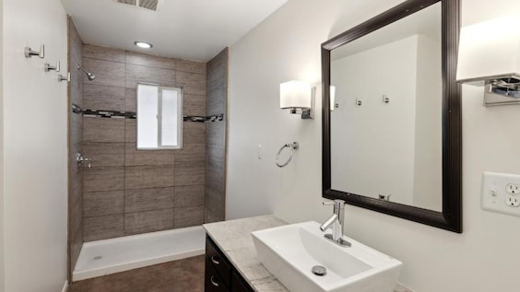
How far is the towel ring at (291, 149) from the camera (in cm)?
192.7
